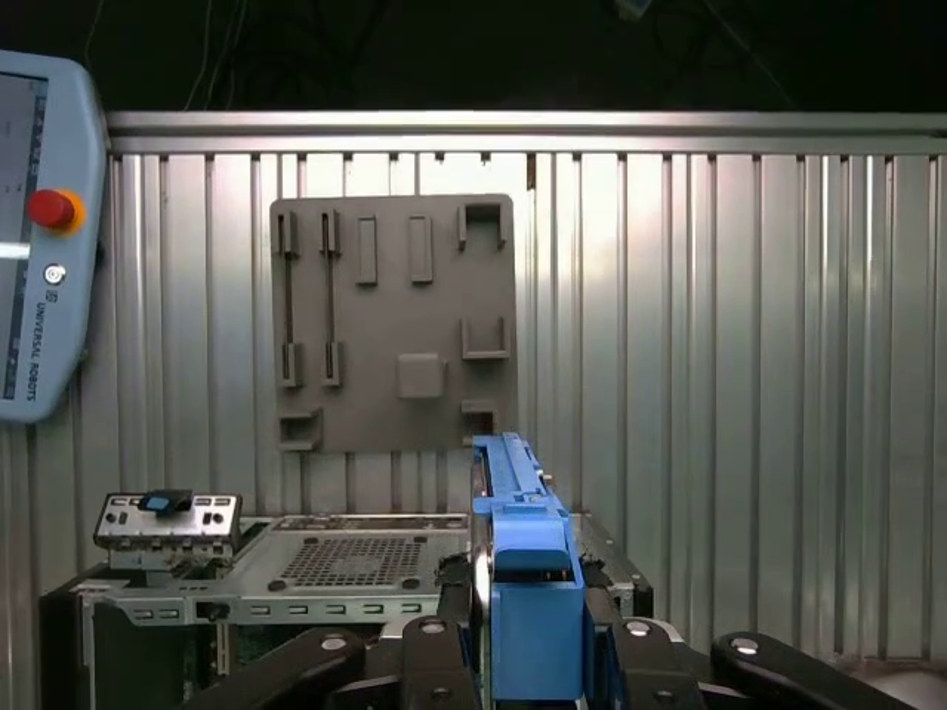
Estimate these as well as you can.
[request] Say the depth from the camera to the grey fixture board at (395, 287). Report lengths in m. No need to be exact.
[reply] Around 0.50 m
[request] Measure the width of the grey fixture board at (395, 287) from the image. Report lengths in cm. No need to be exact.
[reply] Around 20 cm
